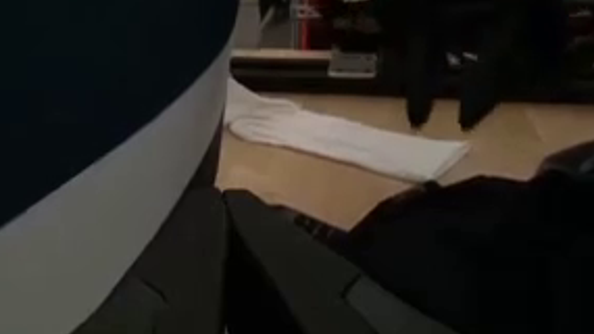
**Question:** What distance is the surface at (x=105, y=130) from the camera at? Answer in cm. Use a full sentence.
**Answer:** The range from the camera to the surface at (x=105, y=130) is 21.0 centimeters.

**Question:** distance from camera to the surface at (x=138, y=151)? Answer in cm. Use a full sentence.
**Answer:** The depth of the surface at (x=138, y=151) is 23.7 centimeters.

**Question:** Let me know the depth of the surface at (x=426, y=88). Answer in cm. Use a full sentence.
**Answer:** Along the camera's viewing axis, the surface at (x=426, y=88) is 38.1 centimeters out.

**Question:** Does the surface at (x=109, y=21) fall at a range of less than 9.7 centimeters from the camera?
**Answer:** no

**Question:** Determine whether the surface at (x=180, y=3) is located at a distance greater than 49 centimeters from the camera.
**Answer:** no

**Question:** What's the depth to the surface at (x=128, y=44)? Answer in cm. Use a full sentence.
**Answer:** The surface at (x=128, y=44) has a depth from the camera of 20.6 centimeters.

